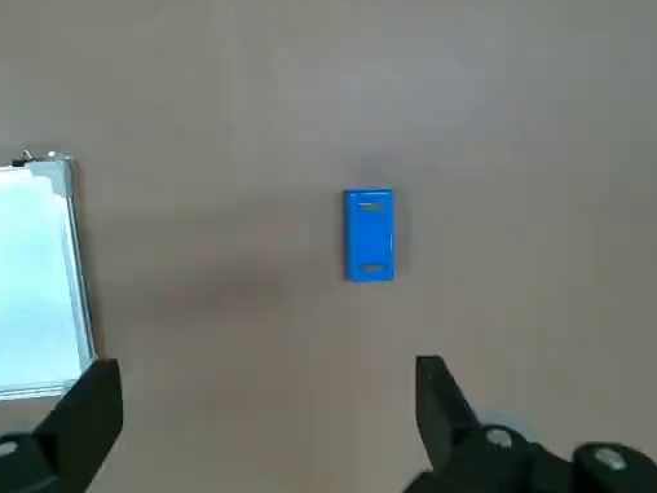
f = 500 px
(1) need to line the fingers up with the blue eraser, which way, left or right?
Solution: right
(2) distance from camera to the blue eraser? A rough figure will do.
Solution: 58 centimeters
